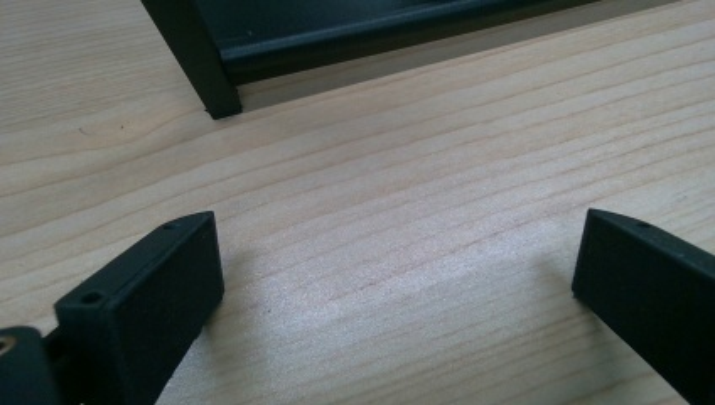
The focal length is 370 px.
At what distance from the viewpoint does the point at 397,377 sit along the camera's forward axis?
0.200 feet

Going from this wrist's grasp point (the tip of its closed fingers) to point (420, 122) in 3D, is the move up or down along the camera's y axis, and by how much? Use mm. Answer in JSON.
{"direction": "up", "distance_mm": 26}

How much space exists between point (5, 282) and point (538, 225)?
10.3cm

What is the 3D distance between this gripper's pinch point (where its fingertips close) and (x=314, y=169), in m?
0.042

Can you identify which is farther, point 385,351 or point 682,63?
point 682,63

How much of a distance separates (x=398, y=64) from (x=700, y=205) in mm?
72

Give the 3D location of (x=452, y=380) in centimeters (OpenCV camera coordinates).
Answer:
(1.6, 3.0, 6.1)

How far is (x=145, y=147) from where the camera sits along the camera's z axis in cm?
8.2

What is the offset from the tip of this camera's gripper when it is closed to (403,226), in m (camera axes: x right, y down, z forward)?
(0.000, -0.003, -0.040)

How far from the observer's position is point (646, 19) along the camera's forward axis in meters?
0.099

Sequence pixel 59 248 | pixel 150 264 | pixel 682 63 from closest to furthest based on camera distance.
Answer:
pixel 150 264 → pixel 59 248 → pixel 682 63

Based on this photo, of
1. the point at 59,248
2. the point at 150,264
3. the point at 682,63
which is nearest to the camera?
the point at 150,264

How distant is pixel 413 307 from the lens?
0.066 metres

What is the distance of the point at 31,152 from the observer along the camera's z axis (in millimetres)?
82

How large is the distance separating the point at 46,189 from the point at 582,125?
119 mm

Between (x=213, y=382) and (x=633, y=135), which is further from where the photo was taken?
(x=633, y=135)

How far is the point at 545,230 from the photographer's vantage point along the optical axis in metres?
0.072

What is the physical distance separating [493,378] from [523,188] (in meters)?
0.038

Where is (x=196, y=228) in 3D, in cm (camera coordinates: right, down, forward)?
(-2.4, 0.4, 5.5)

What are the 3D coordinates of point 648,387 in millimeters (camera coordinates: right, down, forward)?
(48, 30, 60)

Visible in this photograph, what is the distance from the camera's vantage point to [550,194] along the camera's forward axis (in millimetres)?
76

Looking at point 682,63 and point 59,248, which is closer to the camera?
point 59,248

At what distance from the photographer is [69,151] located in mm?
82

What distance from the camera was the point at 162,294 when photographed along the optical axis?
4.7 cm

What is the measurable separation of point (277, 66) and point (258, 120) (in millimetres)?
14

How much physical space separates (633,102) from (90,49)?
0.138 meters

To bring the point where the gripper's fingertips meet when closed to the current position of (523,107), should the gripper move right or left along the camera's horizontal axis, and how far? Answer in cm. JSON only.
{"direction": "right", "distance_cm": 3.0}
